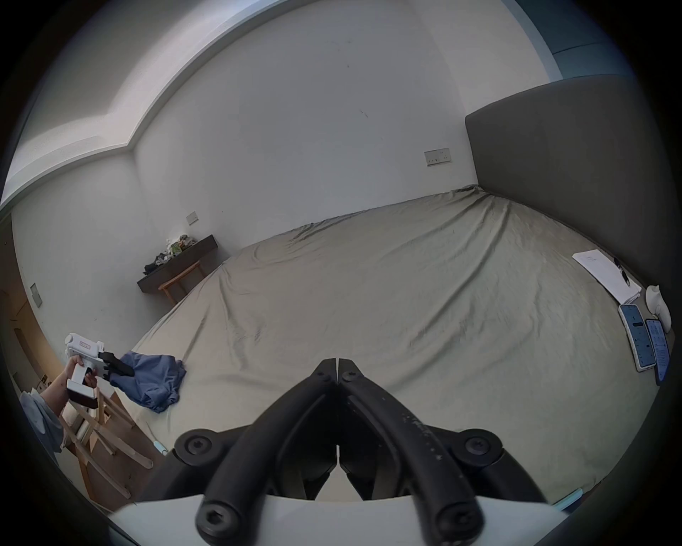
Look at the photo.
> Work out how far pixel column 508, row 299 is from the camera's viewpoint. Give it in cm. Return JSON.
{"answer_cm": 30.6}
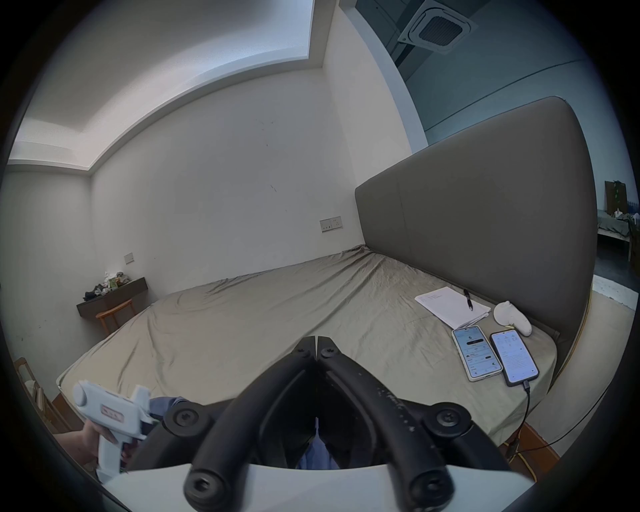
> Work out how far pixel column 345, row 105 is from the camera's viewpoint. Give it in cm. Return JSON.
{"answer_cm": 123.9}
